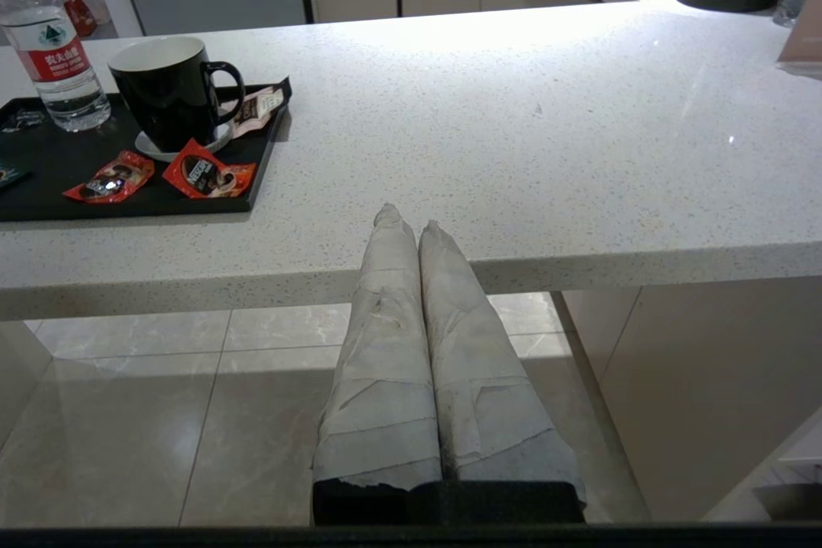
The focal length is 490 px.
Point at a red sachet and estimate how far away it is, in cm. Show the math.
Position in the image: (198, 173)
Edges: (173, 161), (245, 190)
Apparent span = √((245 - 173)² + (190 - 161)²) = 78 px
Real span ≈ 6.7 cm
Depth = focal length × real span / apparent span = 490 × 6.7 / 78 = 42.1 cm
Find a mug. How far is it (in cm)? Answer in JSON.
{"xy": [160, 69], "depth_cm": 43.4}
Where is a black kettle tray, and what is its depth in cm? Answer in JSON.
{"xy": [62, 157], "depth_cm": 52.5}
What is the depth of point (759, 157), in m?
0.451
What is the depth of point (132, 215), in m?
0.444
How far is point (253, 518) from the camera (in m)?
1.085
